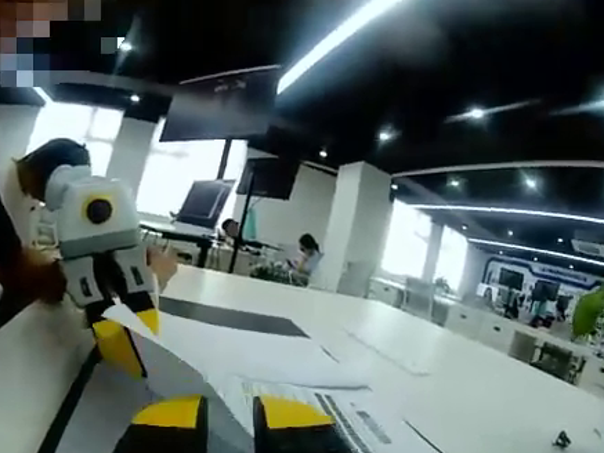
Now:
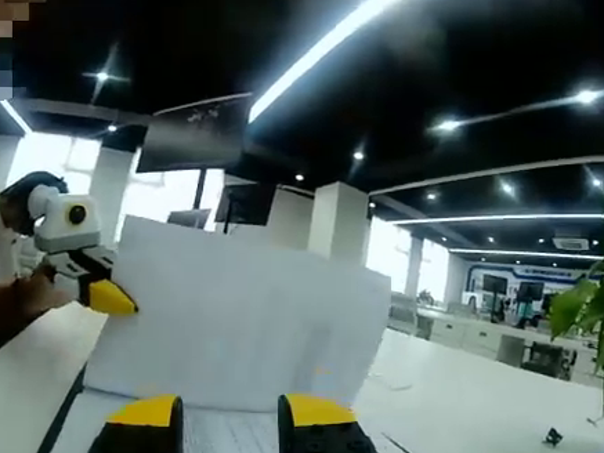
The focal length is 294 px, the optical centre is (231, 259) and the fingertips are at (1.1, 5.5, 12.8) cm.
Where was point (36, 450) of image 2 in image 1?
[47, 430]
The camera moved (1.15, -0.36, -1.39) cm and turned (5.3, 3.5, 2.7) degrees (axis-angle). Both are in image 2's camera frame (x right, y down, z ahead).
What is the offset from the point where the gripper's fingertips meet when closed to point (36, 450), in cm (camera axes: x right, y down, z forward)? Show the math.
In image 1: (47, 430)
Lens distortion: too large to triangulate
Depth by eye: about 13.8 cm
Right of the camera: about -13.7 cm
Down from the camera: about 13.4 cm
Offset = (right, down, depth) - fingertips = (-13.7, 13.4, 13.8) - (1.1, 5.5, 12.8) = (-14.8, 7.9, 1.0) cm
Between the fingers? no
